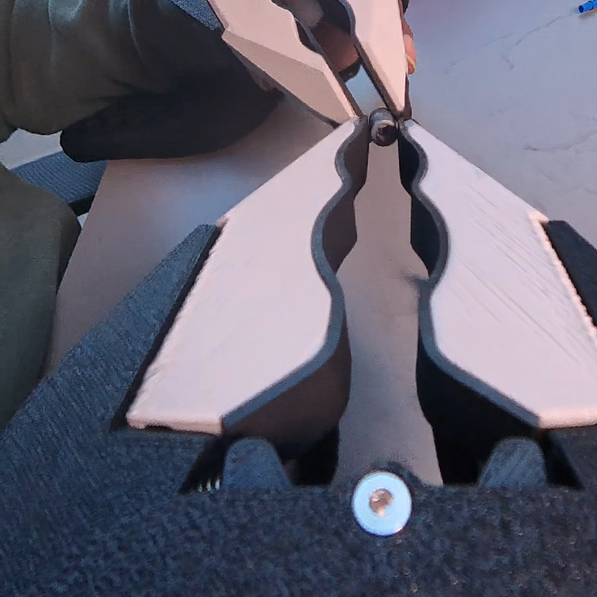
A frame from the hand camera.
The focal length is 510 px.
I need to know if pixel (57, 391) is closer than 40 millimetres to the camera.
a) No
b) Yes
a)

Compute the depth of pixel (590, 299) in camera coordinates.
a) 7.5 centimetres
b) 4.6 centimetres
a)

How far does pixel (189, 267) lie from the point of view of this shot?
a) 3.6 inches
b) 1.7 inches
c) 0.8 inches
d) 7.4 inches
a)

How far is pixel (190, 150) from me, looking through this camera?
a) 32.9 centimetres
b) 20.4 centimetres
a)

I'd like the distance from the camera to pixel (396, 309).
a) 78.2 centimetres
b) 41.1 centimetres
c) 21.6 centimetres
c)

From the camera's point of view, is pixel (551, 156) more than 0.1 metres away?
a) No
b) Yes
b)

